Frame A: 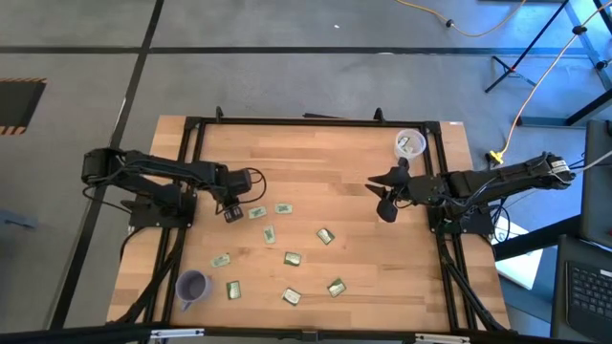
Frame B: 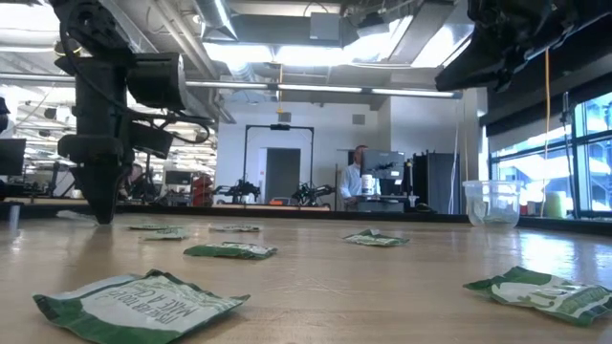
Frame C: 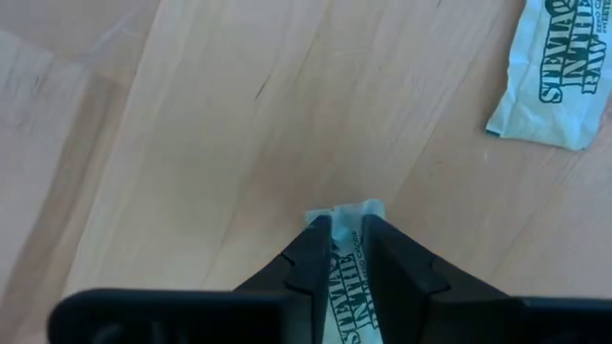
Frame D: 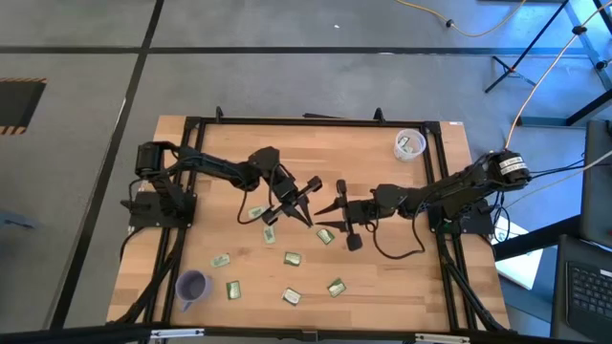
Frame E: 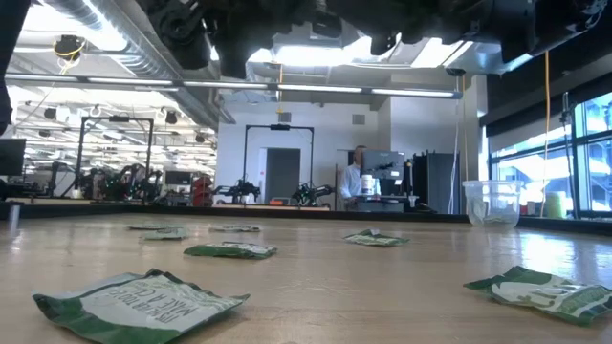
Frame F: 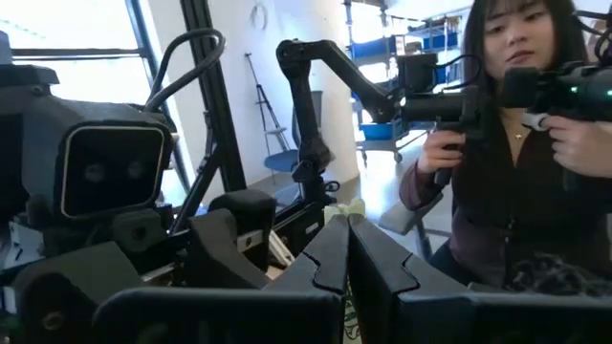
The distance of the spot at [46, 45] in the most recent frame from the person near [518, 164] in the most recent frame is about 321 cm.
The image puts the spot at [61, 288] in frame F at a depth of 10 cm.
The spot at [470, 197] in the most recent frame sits 67 cm from the camera.
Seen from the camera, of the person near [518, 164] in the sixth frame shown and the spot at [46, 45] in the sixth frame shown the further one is the spot at [46, 45] in the sixth frame shown.
